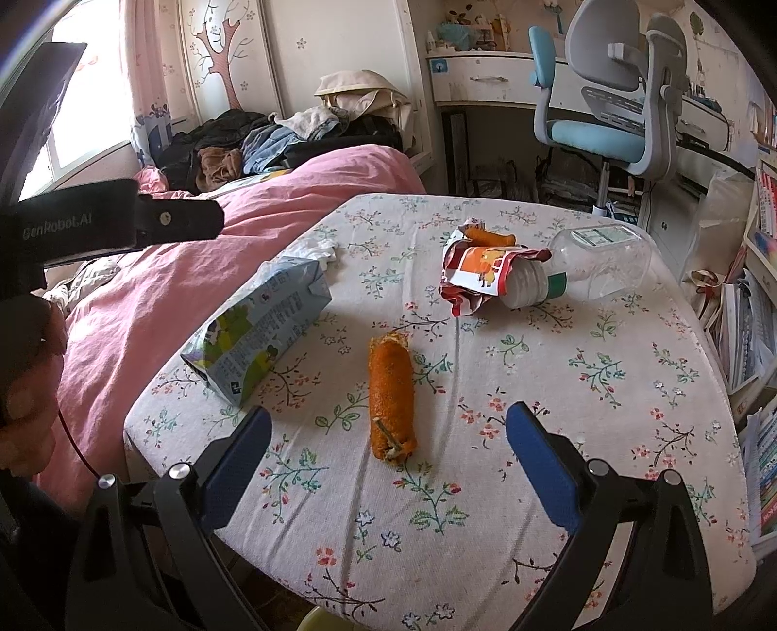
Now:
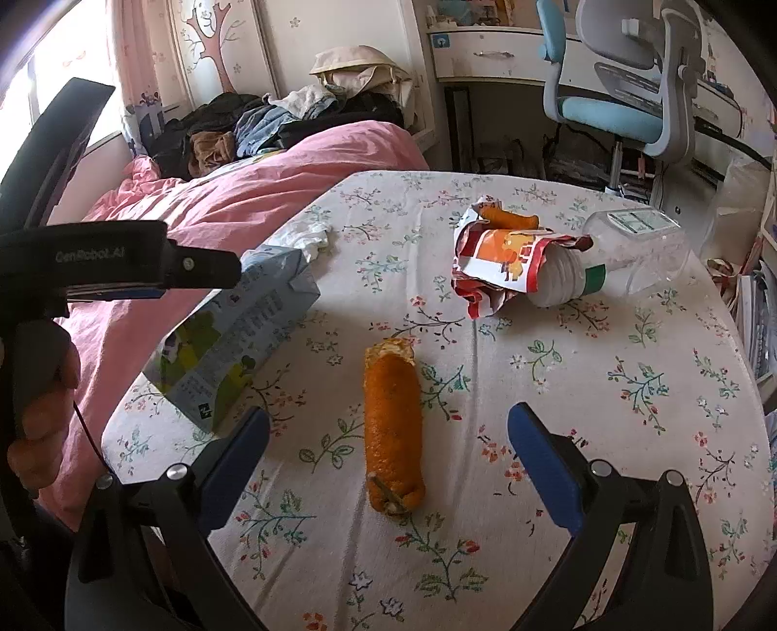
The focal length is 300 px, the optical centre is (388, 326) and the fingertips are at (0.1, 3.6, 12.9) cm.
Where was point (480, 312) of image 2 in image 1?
[461, 312]
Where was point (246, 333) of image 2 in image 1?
[272, 326]
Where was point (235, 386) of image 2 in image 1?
[261, 370]
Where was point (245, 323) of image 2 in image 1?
[272, 319]
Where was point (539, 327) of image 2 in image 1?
[511, 325]
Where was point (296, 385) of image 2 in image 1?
[312, 369]
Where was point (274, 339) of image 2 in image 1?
[293, 334]
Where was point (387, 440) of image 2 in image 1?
[387, 402]
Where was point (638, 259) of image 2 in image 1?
[596, 268]
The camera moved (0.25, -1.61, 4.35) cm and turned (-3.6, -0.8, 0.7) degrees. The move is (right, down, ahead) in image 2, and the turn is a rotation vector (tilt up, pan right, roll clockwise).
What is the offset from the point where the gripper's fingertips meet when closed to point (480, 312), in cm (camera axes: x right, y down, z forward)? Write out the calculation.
Match in image 1: (461, 312)
Lens distortion: small
Corrected for the turn = (461, 312) rotated by (3.6, 0.8, -0.7) degrees = (466, 292)
Disparity in y = 292 - 312 = -20 px
Pixels from centre = 292 - 326 = -34 px
Depth = (focal length * move down - pixels from centre * move ahead) / disparity = (300 * (-1.61) - (-34) * 4.35) / (-20) = (-483 - (-147.9)) / (-20) = -335.1 / (-20) = 16.8 cm
Right of the camera = (x - centre x) * depth / focal length = (480 - 388) * 16.8 / 300 = 5.2 cm
Down from the camera = (y - centre y) * depth / focal length = (312 - 326) * 16.8 / 300 = -0.8 cm
From the fingertips = (right, down, depth) - fingertips = (5.2, -0.8, 16.8) - (0.1, 3.6, 12.9) = (5.1, -4.4, 3.9) cm
Between the fingers? no
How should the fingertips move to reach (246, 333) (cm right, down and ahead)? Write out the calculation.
Match in image 1: (272, 326)
Lens distortion: too large to triangulate
Estimated depth: about 16.2 cm
Right of the camera: about -8.3 cm
Down from the camera: about 0.4 cm
From the fingertips = (right, down, depth) - fingertips = (-8.3, 0.4, 16.2) - (0.1, 3.6, 12.9) = (-8.4, -3.2, 3.3) cm
Between the fingers? no
